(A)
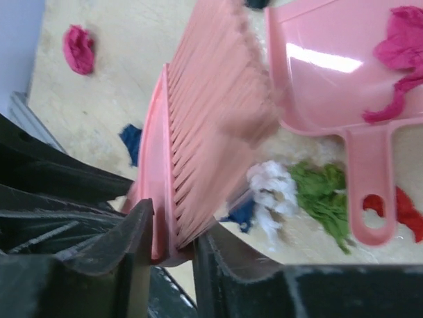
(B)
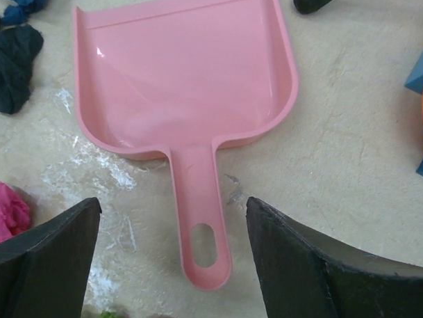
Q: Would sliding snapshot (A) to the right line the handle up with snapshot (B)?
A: no
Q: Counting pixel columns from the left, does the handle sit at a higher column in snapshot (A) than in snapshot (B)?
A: yes
